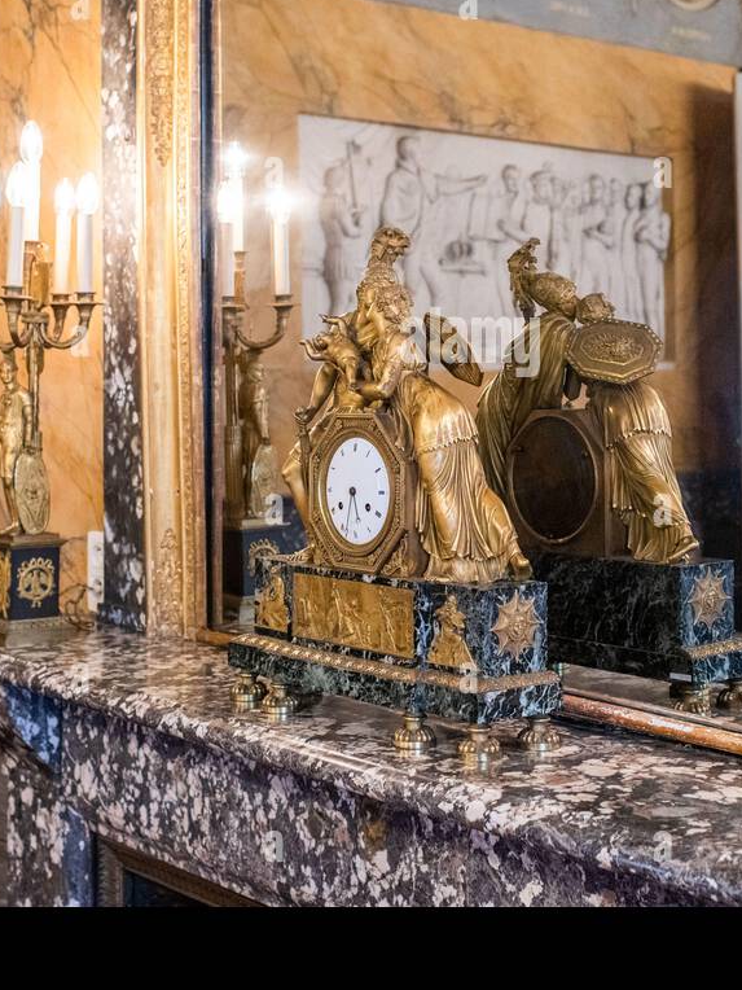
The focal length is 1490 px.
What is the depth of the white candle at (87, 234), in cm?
401.2
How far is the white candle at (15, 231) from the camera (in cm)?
393.6
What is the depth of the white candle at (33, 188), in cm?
393.8
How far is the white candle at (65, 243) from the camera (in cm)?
403.5
